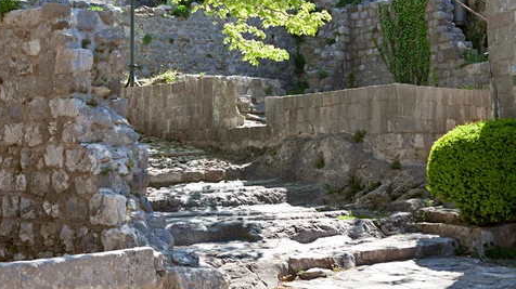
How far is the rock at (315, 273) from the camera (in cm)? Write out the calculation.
Edge pixels: (297, 276), (333, 271)
Actual size ≈ 32.6 cm
Apparent size = √((333 - 297)² + (276 - 271)²) = 36 px
Focal length ≈ 830 px
Distance from the camera = focal length × actual size / apparent size = 830 × 32.6 / 36 = 751.6 cm
